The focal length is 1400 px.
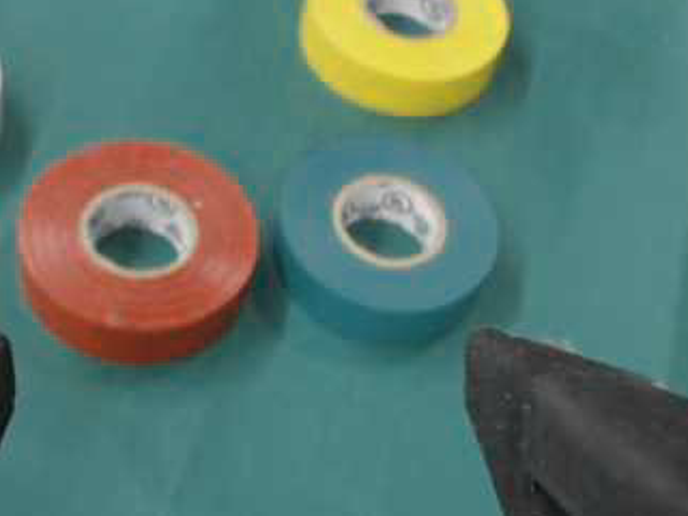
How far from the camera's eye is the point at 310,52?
490mm

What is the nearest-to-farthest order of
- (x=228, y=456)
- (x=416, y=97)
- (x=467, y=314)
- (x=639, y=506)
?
1. (x=639, y=506)
2. (x=228, y=456)
3. (x=467, y=314)
4. (x=416, y=97)

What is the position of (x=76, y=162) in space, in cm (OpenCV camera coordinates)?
(-8.2, -2.9, 42.6)

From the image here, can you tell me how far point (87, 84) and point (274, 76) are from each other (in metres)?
0.065

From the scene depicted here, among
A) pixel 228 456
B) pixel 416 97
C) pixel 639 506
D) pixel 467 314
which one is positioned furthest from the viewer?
pixel 416 97

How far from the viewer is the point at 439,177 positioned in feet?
1.481

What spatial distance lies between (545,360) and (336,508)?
0.264 meters

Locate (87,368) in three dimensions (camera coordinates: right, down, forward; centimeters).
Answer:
(-7.5, 3.2, 40.2)

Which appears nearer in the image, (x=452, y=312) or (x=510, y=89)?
(x=452, y=312)

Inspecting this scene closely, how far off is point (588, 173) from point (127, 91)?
159 mm

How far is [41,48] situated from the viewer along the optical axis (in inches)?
18.61

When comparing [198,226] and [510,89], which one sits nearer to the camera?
[198,226]

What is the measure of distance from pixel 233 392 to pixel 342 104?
124mm

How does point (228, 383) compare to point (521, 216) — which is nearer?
point (228, 383)

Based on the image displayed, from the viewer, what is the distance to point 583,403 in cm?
11.9

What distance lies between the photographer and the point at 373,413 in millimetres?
411

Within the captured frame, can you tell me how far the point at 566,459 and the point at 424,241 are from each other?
13.02 inches

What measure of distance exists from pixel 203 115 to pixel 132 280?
86mm

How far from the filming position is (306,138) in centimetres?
47.1

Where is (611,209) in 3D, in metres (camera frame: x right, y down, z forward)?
(0.090, -0.016, 0.476)

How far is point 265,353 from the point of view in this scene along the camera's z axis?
1.370 ft

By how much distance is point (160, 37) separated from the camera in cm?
48.6

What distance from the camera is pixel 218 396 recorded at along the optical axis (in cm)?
40.5
